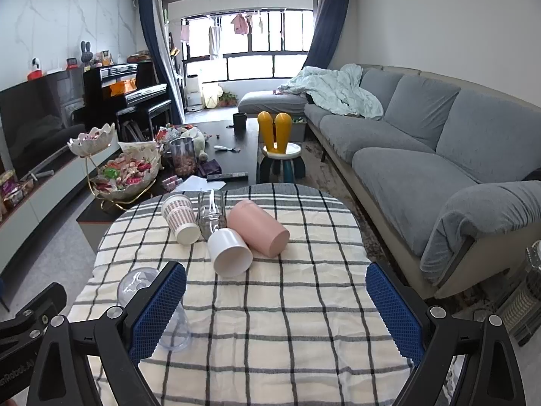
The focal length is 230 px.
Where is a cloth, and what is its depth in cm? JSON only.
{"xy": [336, 92], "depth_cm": 206.0}
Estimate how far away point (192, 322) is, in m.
0.30
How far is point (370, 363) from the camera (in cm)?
23.6
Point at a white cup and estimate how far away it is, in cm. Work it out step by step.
Pixel: (231, 256)
Edge pixels: (213, 233), (241, 273)
Size in pixels = √((241 − 213)² + (273 − 233)²) = 49 px
Actual size ≈ 8.2 cm
Depth = focal length × actual size / size in pixels = 230 × 8.2 / 49 = 38.5 cm
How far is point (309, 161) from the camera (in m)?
1.95
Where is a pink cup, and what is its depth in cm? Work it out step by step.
Pixel: (258, 229)
Edge pixels: (232, 207), (283, 249)
Size in pixels = √((283 − 232)² + (249 − 207)²) = 66 px
Actual size ≈ 11.9 cm
Depth = focal length × actual size / size in pixels = 230 × 11.9 / 66 = 41.5 cm
